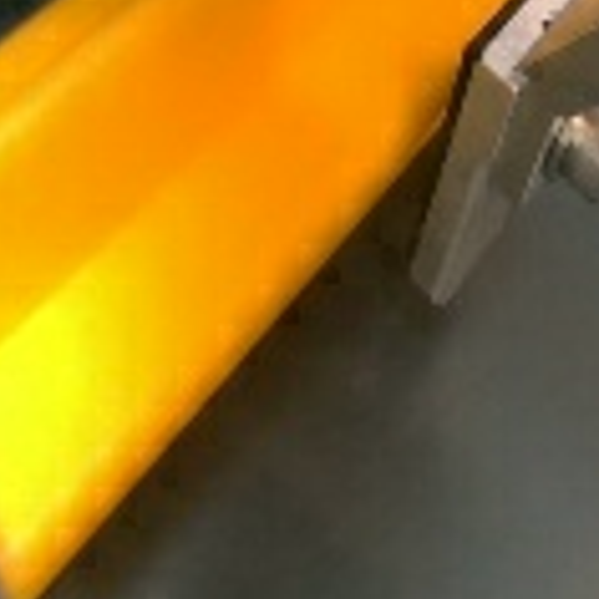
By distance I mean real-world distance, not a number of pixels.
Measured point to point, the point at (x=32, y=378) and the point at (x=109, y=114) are 0.026 meters apart.
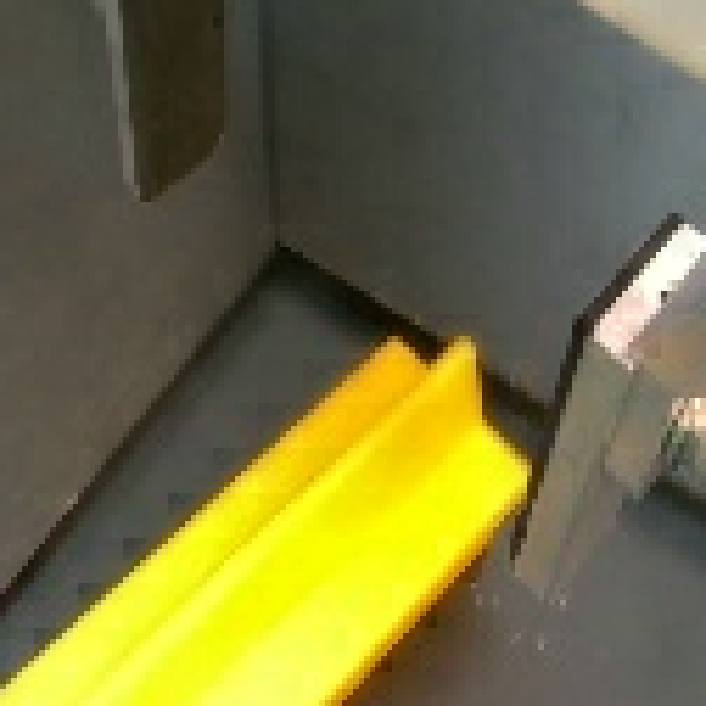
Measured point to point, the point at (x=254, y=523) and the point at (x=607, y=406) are 0.121 meters apart.
